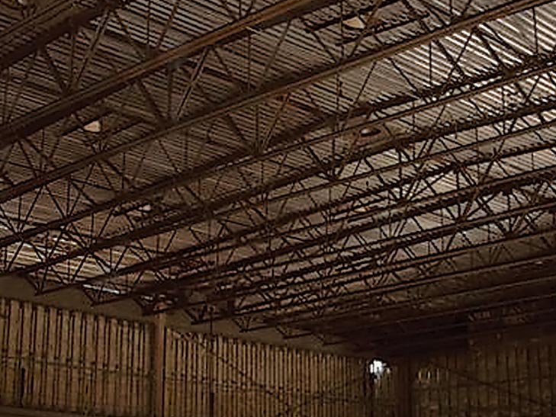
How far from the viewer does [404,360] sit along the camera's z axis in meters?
53.1

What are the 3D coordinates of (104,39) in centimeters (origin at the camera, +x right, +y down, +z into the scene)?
(-371, -363, 2344)

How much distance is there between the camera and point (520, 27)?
2277cm

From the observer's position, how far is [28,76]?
24.8 metres

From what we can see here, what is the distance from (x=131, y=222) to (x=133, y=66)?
1539cm

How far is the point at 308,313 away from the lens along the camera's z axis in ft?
154

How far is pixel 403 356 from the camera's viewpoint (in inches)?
2086

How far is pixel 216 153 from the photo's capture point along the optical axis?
30.8m

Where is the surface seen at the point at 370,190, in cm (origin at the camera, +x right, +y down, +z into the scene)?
(273, -52, 3290)

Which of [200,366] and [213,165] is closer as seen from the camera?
[213,165]

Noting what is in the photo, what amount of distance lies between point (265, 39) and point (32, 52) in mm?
4963

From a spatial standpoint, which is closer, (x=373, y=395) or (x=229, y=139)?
(x=229, y=139)

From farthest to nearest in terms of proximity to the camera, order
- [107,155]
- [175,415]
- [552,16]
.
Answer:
1. [175,415]
2. [107,155]
3. [552,16]

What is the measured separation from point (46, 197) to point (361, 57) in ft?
52.9

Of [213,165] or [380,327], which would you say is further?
[380,327]

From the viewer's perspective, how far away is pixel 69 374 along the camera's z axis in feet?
136

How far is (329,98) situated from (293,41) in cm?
342

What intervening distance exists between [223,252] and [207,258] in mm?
1046

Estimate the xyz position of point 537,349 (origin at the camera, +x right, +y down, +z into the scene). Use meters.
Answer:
(11.08, 6.02, 48.26)

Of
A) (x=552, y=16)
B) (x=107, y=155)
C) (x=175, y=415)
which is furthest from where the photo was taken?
(x=175, y=415)

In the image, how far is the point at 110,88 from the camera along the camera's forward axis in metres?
22.4

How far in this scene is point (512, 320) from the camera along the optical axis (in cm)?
4894

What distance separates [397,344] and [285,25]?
3156 cm
